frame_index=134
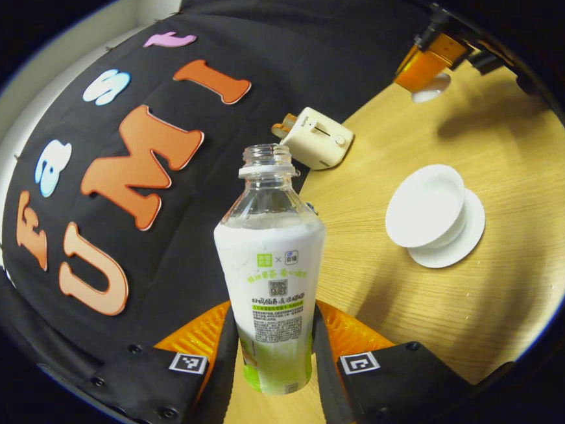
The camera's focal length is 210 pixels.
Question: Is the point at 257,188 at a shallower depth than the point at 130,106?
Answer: yes

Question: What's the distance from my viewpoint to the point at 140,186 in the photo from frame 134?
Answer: about 19.5in

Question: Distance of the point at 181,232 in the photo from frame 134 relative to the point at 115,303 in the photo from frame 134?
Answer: about 14.7in

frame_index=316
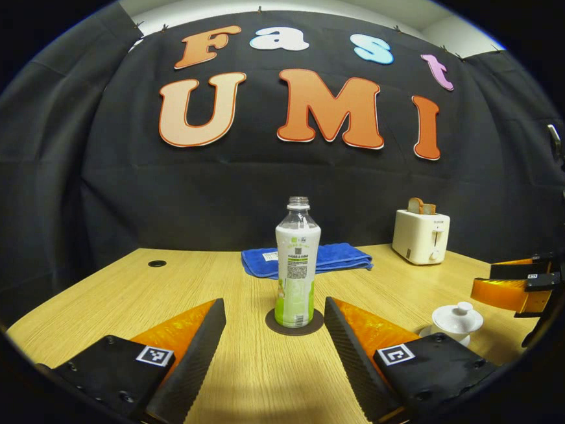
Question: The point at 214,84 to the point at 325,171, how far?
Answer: about 19.5in

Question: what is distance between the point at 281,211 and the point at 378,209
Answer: about 13.8in

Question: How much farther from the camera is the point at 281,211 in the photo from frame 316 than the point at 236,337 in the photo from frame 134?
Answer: 21.1in

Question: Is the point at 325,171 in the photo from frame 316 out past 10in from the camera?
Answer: yes

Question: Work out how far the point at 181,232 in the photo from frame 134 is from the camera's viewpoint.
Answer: about 21.2in

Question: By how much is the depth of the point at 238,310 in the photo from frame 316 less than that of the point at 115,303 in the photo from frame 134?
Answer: 4.3in

